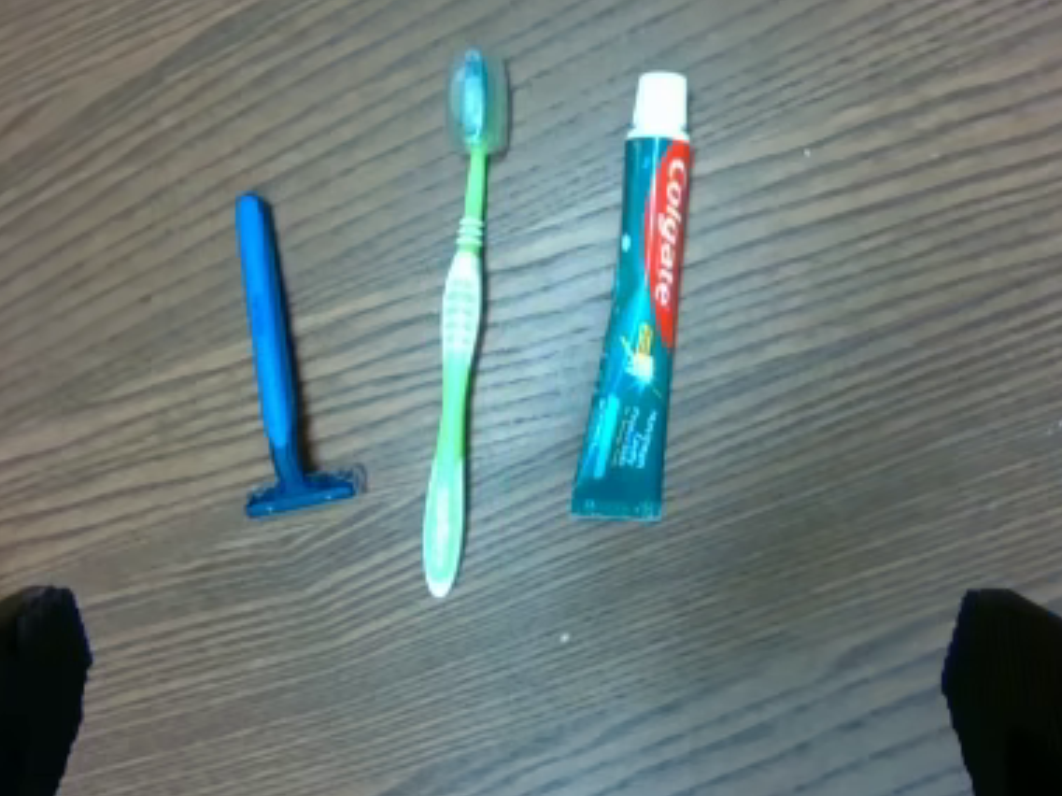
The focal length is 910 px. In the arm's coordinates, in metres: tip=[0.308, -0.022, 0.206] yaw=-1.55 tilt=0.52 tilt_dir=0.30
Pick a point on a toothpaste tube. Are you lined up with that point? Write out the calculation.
Toothpaste tube: at (617, 477)
Spot straight below the gripper: (600, 461)
Offset right in the image ≈ 0.006 m
Offset up in the image ≈ -0.005 m
Image right, in the arm's axes = (cos(yaw), sin(yaw)) = (cos(-1.55), sin(-1.55)) = (0.021, -1.000)
Image up, in the arm's axes = (-sin(yaw), cos(yaw)) = (1.000, 0.021)
Move = offset right · image right + offset up · image up = 0.006 · (0.021, -1.000) + (-0.005) · (1.000, 0.021) = (-0.005, -0.006) m
Goal = tip + move = (0.308, -0.022) + (-0.005, -0.006) = (0.303, -0.028) m
Length of the move = √((-0.005)² + (-0.006)²) = 0.008 m
Lined up (within 0.02 m)? 0.008 < 0.02, so yes
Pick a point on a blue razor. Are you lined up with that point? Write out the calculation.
Blue razor: at (301, 491)
Spot straight below the gripper: (600, 461)
Offset right in the image ≈ -0.105 m
Offset up in the image ≈ -0.014 m
Image right, in the arm's axes = (cos(yaw), sin(yaw)) = (cos(-1.55), sin(-1.55)) = (0.021, -1.000)
Image up, in the arm's axes = (-sin(yaw), cos(yaw)) = (1.000, 0.021)
Move = offset right · image right + offset up · image up = -0.105 · (0.021, -1.000) + (-0.014) · (1.000, 0.021) = (-0.016, 0.105) m
Goal = tip + move = (0.308, -0.022) + (-0.016, 0.105) = (0.292, 0.083) m
Length of the move = √((-0.016)² + 0.105²) = 0.106 m
Lined up (within 0.02 m)? 0.106 ≥ 0.02, so no
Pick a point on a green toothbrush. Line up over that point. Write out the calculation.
Green toothbrush: at (474, 79)
Spot straight below the gripper: (600, 461)
Offset right in the image ≈ -0.042 m
Offset up in the image ≈ 0.128 m
Image right, in the arm's axes = (cos(yaw), sin(yaw)) = (cos(-1.55), sin(-1.55)) = (0.021, -1.000)
Image up, in the arm's axes = (-sin(yaw), cos(yaw)) = (1.000, 0.021)
Move = offset right · image right + offset up · image up = -0.042 · (0.021, -1.000) + 0.128 · (1.000, 0.021) = (0.127, 0.045) m
Goal = tip + move = (0.308, -0.022) + (0.127, 0.045) = (0.435, 0.023) m
Length of the move = √(0.127² + 0.045²) = 0.135 m
Lined up before moving (within 0.02 m)? 0.135 ≥ 0.02, so no
